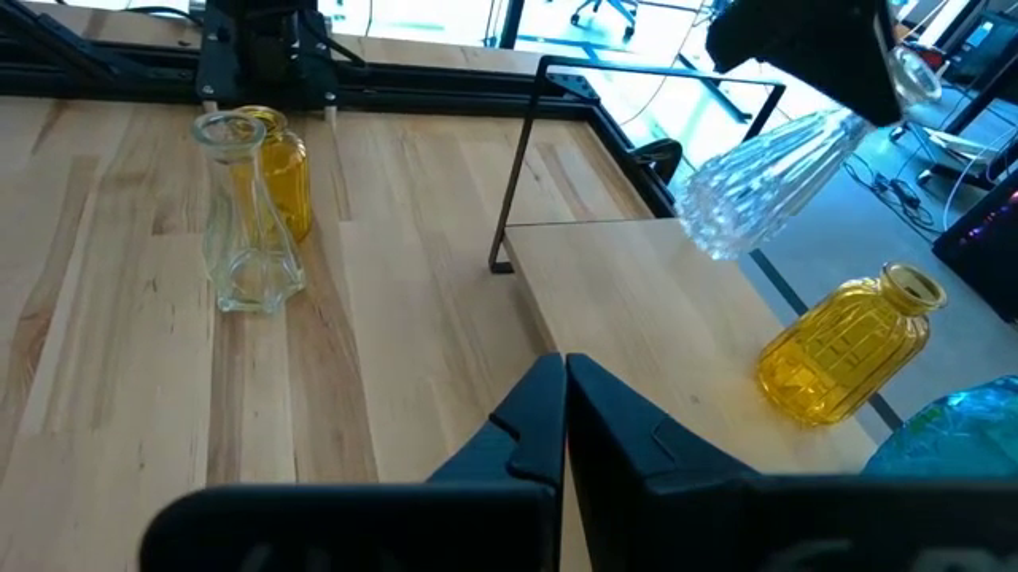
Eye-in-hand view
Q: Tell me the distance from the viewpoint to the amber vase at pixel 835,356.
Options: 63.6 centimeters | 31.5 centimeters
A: 31.5 centimeters
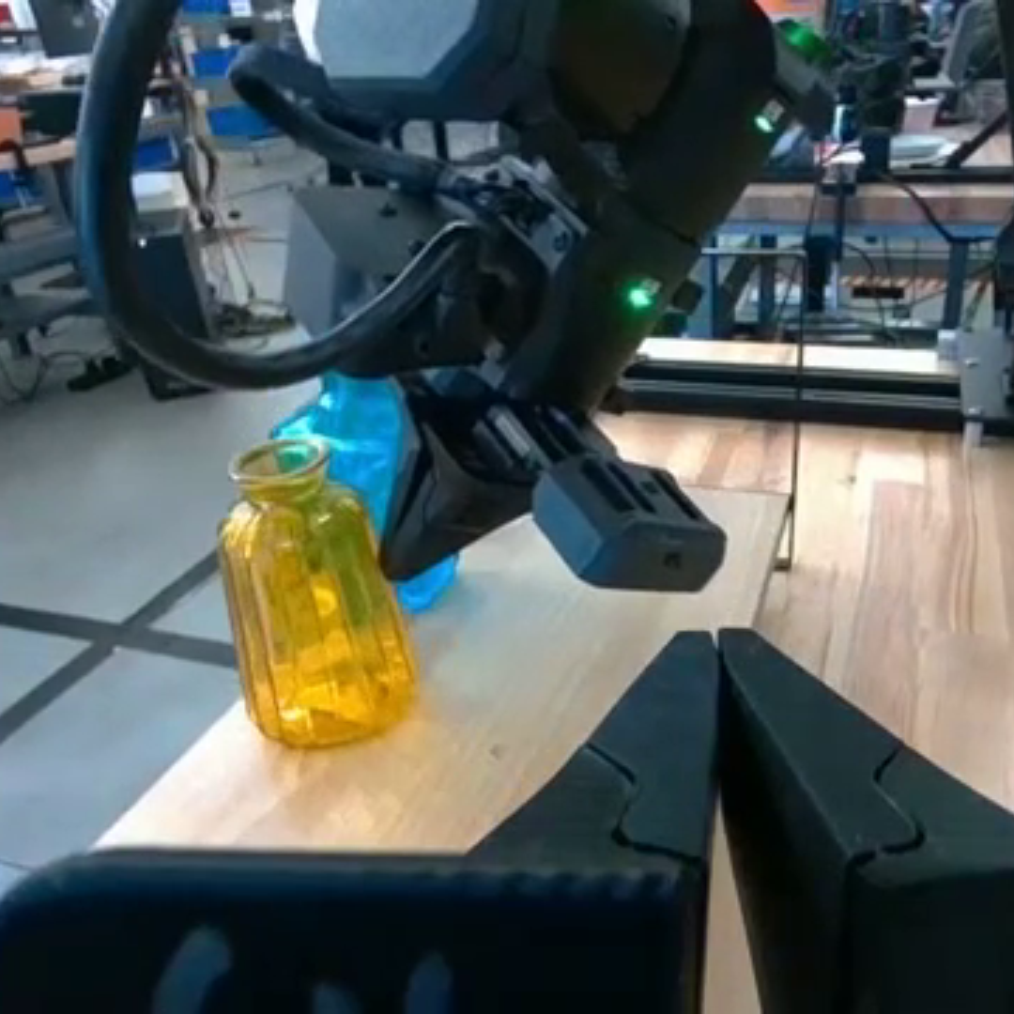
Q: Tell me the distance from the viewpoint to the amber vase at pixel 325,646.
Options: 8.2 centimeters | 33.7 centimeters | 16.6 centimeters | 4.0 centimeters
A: 33.7 centimeters
